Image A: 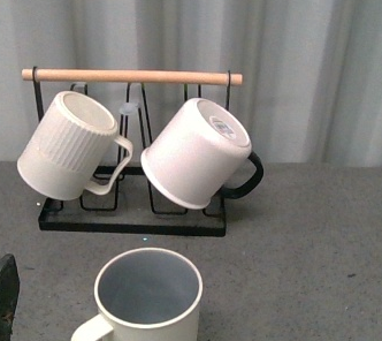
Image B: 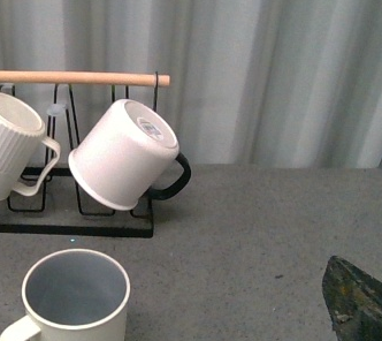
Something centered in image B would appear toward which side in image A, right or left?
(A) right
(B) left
(A)
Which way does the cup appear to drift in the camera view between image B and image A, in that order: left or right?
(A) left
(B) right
(B)
